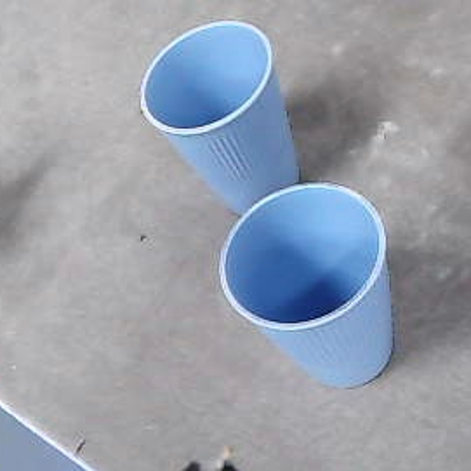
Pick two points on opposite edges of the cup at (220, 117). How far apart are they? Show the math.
Real span: about 7.0 cm
Edge pixels: (172, 145), (278, 86)
Apparent span = sqrt((278 - 172)^2 + (145 - 86)^2) = 121 px
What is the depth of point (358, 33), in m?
0.576
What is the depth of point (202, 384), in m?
0.493
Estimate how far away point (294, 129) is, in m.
0.558
